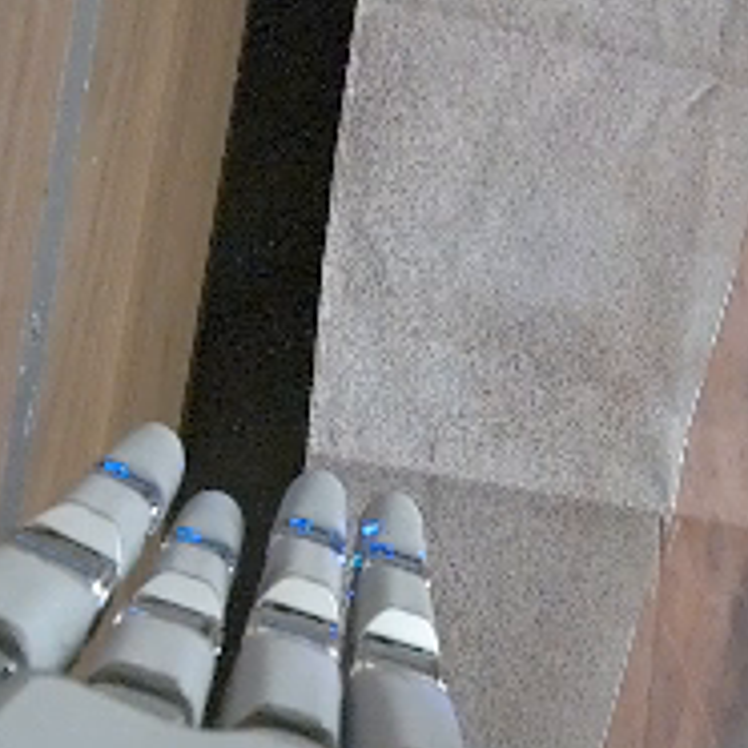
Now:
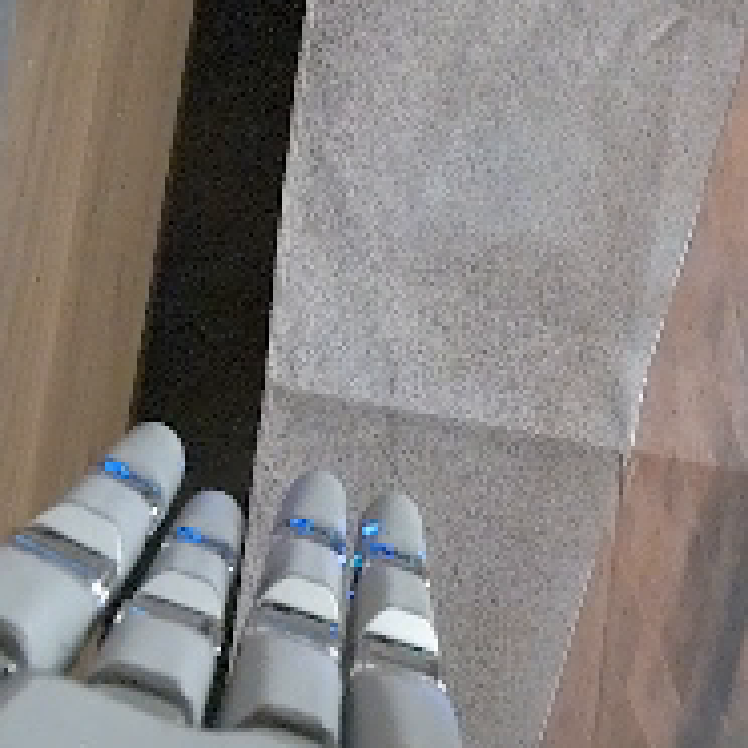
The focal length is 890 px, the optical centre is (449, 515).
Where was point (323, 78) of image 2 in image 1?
[364, 151]
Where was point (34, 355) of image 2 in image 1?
[89, 440]
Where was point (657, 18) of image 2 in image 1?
[691, 86]
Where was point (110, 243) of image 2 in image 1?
[158, 321]
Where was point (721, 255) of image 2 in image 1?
out of view
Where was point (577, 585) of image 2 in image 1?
[619, 649]
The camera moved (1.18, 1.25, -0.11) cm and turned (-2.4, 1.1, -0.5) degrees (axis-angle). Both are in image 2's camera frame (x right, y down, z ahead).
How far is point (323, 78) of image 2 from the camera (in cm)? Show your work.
In image 1: (364, 151)
Lens distortion: small, but non-square pixels can throw off triangulation
Estimated depth ≈ 44.4 cm
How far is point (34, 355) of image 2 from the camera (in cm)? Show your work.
In image 1: (89, 440)
Lens distortion: small, but non-square pixels can throw off triangulation
Estimated depth ≈ 29.8 cm
